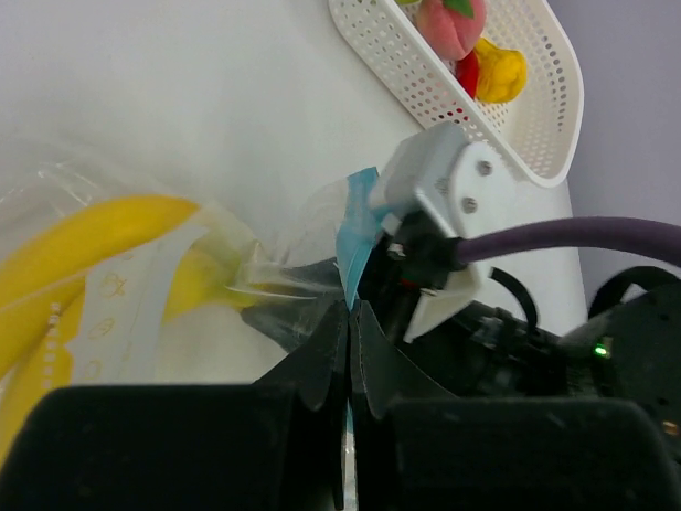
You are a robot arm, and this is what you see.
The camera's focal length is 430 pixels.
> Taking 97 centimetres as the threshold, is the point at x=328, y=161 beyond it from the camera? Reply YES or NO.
NO
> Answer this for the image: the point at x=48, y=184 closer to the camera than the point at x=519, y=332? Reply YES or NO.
NO
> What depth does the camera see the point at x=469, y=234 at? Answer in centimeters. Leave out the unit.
13.5
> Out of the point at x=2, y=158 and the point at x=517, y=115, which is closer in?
point at x=2, y=158
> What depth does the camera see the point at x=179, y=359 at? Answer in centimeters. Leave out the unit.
30.5
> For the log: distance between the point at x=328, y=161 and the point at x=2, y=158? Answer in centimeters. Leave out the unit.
24.0
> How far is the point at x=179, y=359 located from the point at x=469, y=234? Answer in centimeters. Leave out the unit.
24.4
